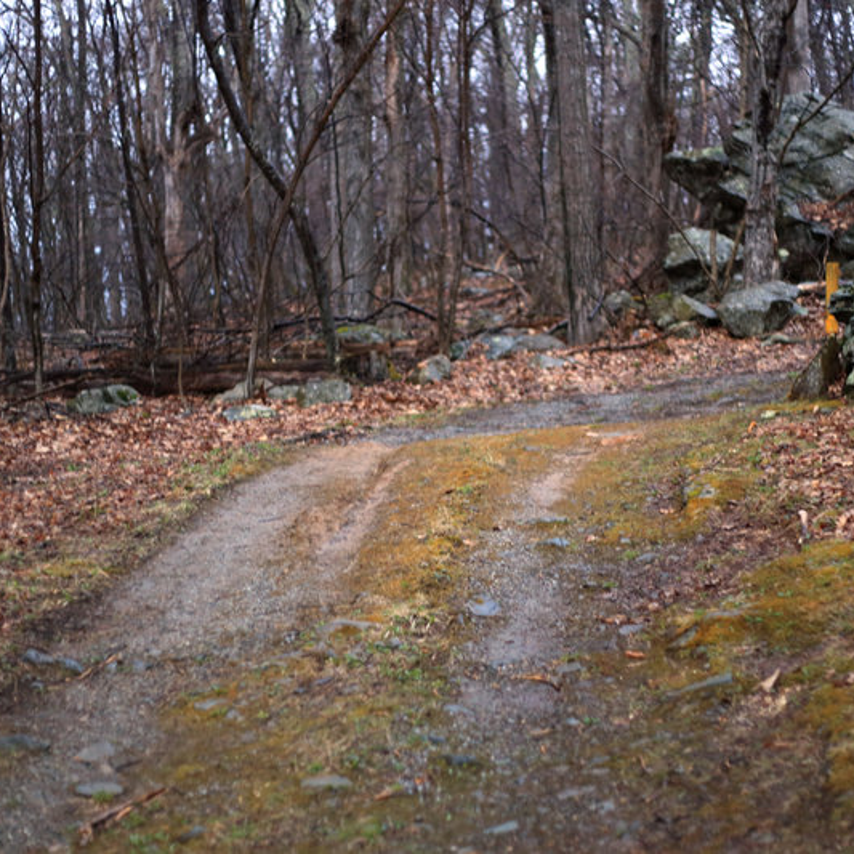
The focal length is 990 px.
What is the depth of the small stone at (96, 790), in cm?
467.2
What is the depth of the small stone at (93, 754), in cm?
507.0
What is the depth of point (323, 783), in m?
4.559
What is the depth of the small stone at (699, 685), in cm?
526.2
